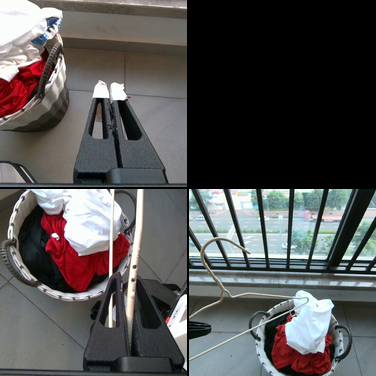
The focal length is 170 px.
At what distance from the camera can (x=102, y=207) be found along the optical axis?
1.435 ft

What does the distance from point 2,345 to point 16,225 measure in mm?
485

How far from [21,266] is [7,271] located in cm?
36.6

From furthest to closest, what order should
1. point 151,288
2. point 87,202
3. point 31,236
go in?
point 151,288 → point 31,236 → point 87,202

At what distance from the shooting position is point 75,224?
1.424 feet

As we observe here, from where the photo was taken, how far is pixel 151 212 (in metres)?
1.18

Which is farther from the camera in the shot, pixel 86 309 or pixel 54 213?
pixel 86 309

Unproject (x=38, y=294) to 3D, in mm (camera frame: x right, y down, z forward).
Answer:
(-245, 56, 794)

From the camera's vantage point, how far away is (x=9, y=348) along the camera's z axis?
2.339 ft

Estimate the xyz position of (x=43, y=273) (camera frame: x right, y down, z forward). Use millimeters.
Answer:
(-152, -29, 539)

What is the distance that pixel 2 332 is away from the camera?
0.72m

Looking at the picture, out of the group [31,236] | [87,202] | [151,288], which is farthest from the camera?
[151,288]

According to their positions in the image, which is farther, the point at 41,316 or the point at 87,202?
the point at 41,316

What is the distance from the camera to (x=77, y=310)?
33.29 inches

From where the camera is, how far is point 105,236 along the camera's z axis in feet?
1.50

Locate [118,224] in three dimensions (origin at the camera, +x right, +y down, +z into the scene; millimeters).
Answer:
(67, -155, 447)

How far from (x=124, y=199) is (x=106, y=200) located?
0.77 m

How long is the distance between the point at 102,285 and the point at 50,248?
20.4cm

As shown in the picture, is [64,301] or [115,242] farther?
[64,301]

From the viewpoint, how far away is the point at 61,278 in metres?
0.53

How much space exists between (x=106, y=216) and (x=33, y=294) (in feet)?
1.68

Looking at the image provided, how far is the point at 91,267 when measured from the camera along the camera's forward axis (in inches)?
21.27

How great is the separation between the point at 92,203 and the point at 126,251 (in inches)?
8.04
